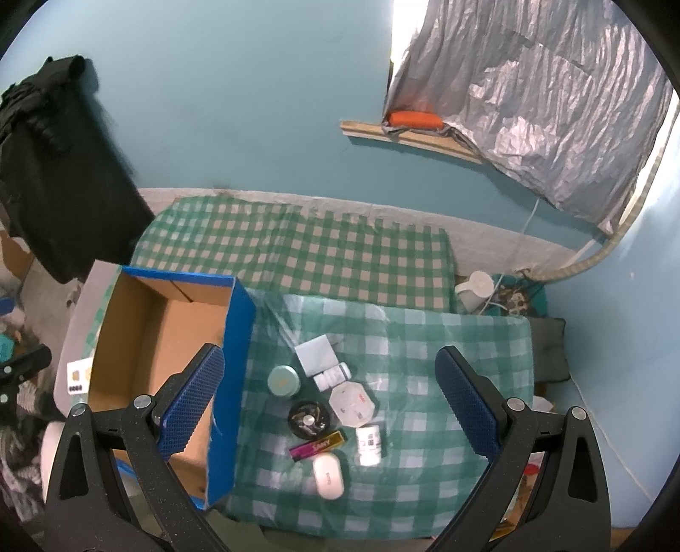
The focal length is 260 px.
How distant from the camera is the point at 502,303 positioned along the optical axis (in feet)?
3.406

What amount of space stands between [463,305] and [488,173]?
54.5 cm

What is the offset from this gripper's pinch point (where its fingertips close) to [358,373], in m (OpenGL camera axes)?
(0.042, -0.111, -0.239)

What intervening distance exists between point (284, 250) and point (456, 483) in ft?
2.554

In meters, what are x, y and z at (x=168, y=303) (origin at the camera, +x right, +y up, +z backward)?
(-0.296, -0.053, -0.416)

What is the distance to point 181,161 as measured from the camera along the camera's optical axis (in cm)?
82.1

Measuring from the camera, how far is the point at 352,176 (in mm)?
799

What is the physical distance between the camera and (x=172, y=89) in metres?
0.542

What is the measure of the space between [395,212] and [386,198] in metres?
0.068

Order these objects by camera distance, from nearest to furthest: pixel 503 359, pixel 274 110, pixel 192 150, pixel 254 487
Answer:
pixel 254 487 < pixel 503 359 < pixel 274 110 < pixel 192 150

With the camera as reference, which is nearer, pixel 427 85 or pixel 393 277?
pixel 427 85

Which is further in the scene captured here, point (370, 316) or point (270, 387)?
point (370, 316)

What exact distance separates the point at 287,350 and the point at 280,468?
0.184 metres

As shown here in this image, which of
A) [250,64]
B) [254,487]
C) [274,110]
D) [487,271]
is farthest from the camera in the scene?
[487,271]

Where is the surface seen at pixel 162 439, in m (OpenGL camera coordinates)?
(-0.051, -0.050, -0.056)

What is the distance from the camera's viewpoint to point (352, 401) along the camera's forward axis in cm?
33.0

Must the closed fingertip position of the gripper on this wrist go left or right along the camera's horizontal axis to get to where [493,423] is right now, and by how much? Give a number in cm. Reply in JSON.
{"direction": "right", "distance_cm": 4.9}

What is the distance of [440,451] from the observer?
0.990 feet

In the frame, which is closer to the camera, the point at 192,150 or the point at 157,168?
the point at 192,150

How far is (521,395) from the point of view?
12.77 inches

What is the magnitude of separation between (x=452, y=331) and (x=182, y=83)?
927mm

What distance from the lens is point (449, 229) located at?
91.5 centimetres

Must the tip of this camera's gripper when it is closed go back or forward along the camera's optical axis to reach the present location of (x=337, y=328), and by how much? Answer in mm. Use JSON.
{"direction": "forward", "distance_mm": 273}

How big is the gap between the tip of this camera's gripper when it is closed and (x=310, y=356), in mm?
241

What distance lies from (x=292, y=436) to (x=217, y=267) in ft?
2.228

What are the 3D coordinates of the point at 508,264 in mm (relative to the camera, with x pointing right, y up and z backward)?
(822, 48, -1005)

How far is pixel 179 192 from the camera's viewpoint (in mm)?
984
